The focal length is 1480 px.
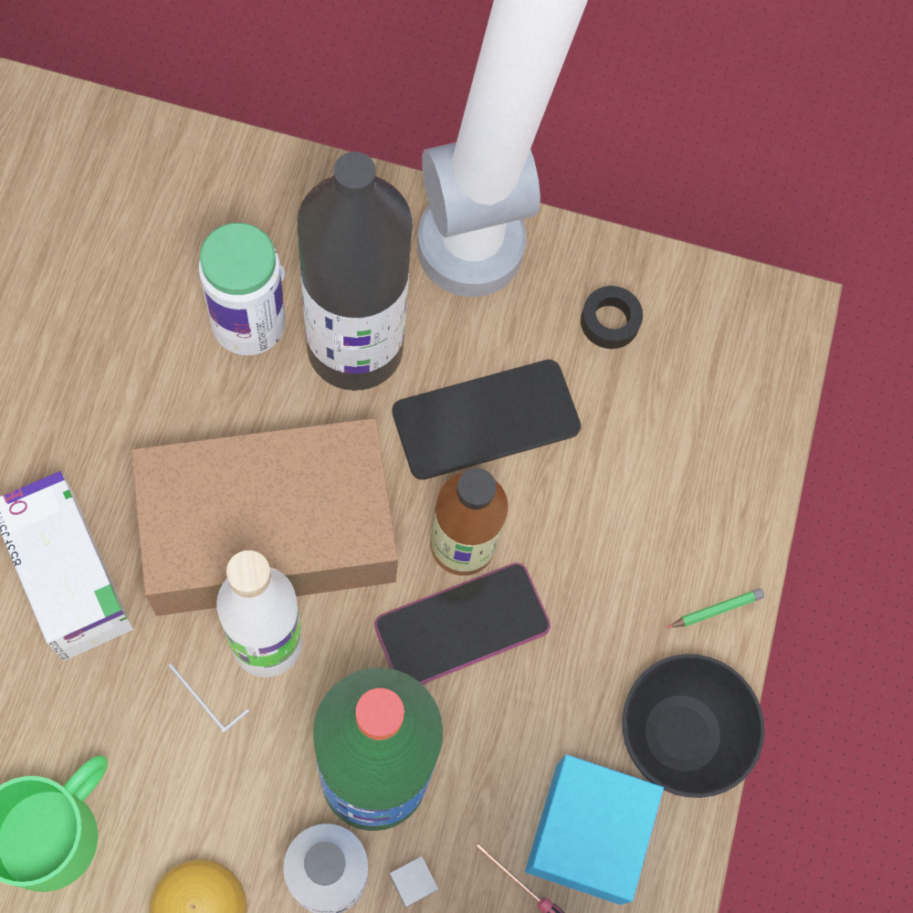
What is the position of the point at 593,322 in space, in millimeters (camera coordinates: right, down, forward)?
(125, -122, 1350)

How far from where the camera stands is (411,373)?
1.343 m

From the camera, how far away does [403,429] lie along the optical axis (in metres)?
1.316

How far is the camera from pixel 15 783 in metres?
1.129

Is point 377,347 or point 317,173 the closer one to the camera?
point 377,347

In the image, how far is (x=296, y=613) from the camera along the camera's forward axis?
1134 millimetres

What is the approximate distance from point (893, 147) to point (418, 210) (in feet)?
4.709

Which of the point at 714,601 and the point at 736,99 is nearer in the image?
the point at 714,601

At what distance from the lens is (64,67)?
2.507 meters

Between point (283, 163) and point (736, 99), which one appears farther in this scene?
point (736, 99)

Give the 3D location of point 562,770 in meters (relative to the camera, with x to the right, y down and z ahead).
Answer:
(0.084, 0.249, 1.174)

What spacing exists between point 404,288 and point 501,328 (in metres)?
0.188

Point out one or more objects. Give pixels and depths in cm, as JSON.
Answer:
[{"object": "phone", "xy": [486, 419], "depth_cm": 132.4}]

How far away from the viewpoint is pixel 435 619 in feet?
4.134

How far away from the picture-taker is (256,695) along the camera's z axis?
4.059 feet

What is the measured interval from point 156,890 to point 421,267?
598 mm

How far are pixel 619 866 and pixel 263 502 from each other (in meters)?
0.406

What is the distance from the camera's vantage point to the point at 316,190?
3.655ft
